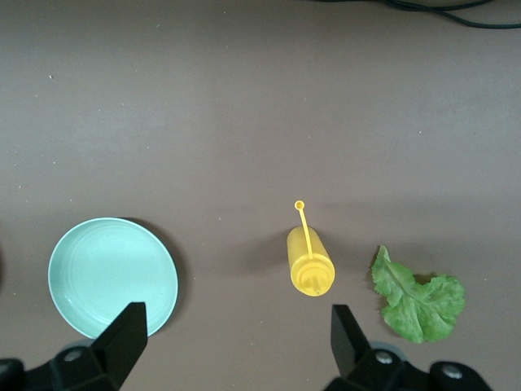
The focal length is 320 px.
**From the wrist camera, does the yellow squeeze bottle at 309,262 show up left or right of the gripper?**
Right!

**Is the lettuce leaf at 419,297 still farther away than 18 cm along the line the tool tip is pointing?**
yes

**Can you see if the lettuce leaf at 419,297 is left of the fingertips?**
no

**What is the remaining forward travel for the fingers to reach the yellow squeeze bottle at 309,262 (cm)?**
About 16.4 cm, forward only.

